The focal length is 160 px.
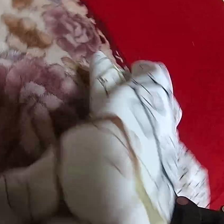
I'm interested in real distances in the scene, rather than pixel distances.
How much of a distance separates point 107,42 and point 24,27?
0.177 metres

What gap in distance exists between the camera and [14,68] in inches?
4.22

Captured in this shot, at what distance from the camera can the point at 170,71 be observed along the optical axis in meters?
0.377

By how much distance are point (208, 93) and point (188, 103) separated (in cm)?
8.9

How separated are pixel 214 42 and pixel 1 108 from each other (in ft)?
1.796

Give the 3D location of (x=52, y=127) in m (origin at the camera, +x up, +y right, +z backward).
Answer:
(-0.012, -0.046, -0.118)

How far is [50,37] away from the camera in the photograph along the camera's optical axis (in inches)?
5.92

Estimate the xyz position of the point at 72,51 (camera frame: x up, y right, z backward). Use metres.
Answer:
(0.071, -0.046, -0.176)

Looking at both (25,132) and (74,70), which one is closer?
(25,132)

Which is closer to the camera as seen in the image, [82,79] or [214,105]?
[82,79]

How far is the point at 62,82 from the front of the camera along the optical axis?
14.6cm

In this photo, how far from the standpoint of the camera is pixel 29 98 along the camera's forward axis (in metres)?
0.112

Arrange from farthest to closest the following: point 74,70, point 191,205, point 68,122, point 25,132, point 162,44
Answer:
point 162,44 > point 74,70 > point 68,122 > point 25,132 > point 191,205

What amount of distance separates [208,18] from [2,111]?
1.887 ft

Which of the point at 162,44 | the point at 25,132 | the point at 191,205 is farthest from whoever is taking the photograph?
the point at 162,44

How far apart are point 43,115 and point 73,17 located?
6.70 inches

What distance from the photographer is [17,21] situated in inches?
4.60

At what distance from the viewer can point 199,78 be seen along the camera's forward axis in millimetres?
401

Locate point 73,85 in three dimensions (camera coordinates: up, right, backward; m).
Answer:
(0.027, -0.039, -0.157)

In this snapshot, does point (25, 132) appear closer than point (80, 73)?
Yes

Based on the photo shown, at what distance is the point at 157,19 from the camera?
0.360 metres

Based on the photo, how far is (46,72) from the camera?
0.134m

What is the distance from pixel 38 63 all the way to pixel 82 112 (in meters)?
0.063
